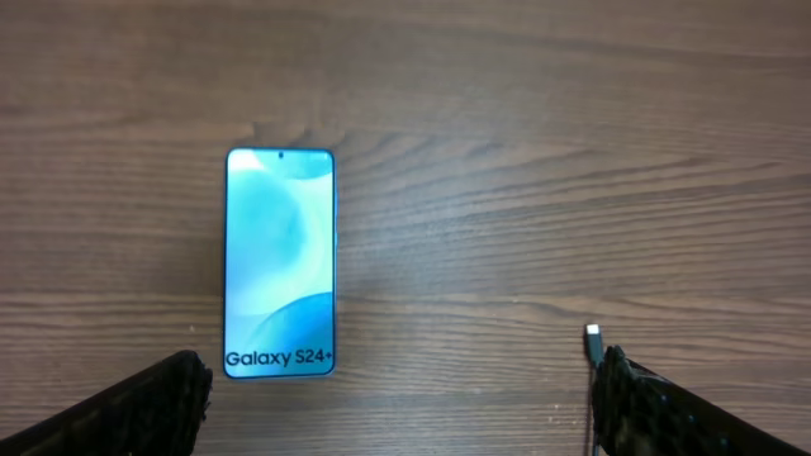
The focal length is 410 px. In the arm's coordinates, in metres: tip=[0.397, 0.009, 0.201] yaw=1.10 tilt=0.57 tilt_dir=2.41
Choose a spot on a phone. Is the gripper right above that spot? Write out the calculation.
Phone: pixel (280, 179)
Going straight down, the gripper lands at: (359, 300)
Offset right in the image ≈ -0.057 m
Offset up in the image ≈ 0.085 m
Image right, in the arm's axes = (cos(yaw), sin(yaw)) = (cos(1.10), sin(1.10)) = (0.454, 0.891)
Image up, in the arm's axes = (-sin(yaw), cos(yaw)) = (-0.891, 0.454)
Move = offset right * image right + offset up * image up = -0.057 * (0.454, 0.891) + 0.085 * (-0.891, 0.454) = (-0.102, -0.012) m
Goal = tip + move = (0.397, 0.009) + (-0.102, -0.012) = (0.295, -0.003) m
Length of the move = sqrt((-0.102)^2 + (-0.012)^2) = 0.103 m
Lined up (within 0.02 m)? 0.103 >= 0.02, so no
